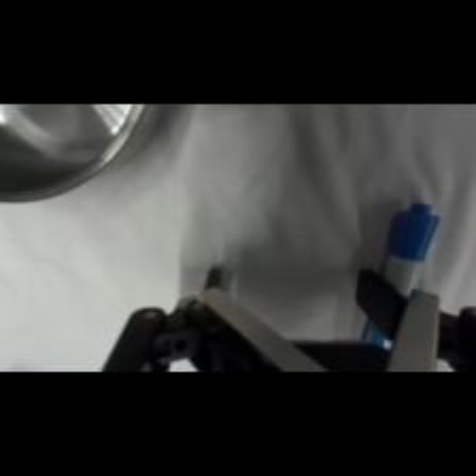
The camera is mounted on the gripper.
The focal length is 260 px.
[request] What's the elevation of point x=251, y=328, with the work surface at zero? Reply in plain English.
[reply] Measured up from the work surface, point x=251, y=328 is at 6.7 cm.
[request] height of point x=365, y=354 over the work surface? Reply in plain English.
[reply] Measured up from the work surface, point x=365, y=354 is at 7.1 cm.
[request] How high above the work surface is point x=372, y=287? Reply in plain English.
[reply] Relative to the work surface, the height of point x=372, y=287 is 2.4 cm.
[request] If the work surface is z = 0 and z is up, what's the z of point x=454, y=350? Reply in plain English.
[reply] Relative to the work surface, the height of point x=454, y=350 is 5.4 cm.
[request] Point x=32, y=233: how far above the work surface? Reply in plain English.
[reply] Point x=32, y=233 is 0.0 cm above the work surface.
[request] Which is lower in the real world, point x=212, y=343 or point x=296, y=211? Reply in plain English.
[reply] Of point x=212, y=343 and point x=296, y=211, point x=296, y=211 is lower.
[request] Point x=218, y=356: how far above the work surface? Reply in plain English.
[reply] Measured up from the work surface, point x=218, y=356 is at 6.4 cm.
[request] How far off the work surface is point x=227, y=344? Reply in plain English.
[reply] Measured up from the work surface, point x=227, y=344 is at 6.7 cm.
